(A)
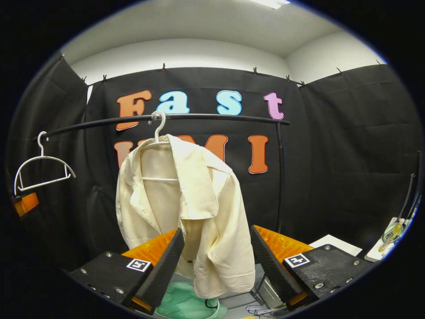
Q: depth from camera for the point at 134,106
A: Maybe 874 mm.
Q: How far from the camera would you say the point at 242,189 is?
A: It's roughly 990 mm from the lens.
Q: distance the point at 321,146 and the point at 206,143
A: I'd say 1039 mm.
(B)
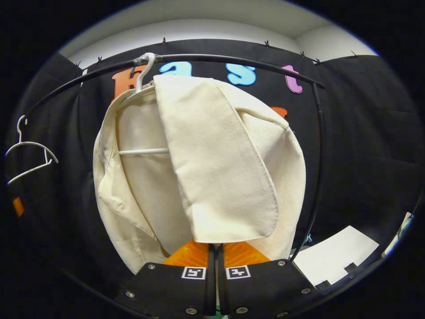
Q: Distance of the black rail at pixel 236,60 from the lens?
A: The black rail at pixel 236,60 sits about 205 mm away.
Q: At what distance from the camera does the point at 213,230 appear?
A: The camera is 95 mm from the point at 213,230.
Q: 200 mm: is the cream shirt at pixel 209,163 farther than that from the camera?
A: no
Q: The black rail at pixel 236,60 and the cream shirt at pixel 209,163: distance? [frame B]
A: It comes to 250 mm.
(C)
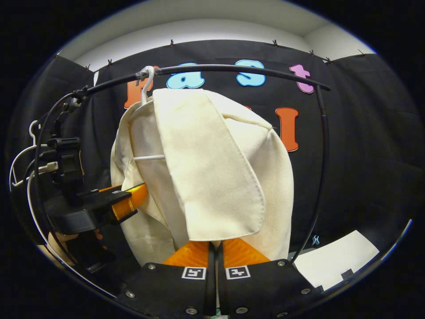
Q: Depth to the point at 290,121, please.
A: I'd say 765 mm.
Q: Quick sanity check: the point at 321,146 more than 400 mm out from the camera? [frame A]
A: yes
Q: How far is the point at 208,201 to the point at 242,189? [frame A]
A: roughly 793 mm
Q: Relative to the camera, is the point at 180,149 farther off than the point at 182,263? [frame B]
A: yes
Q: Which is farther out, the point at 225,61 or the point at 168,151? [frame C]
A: The point at 225,61 is the more distant one.
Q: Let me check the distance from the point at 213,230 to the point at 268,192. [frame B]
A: About 52 mm.
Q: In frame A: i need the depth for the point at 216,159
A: Maybe 292 mm.
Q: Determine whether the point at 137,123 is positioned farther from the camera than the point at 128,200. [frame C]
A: yes
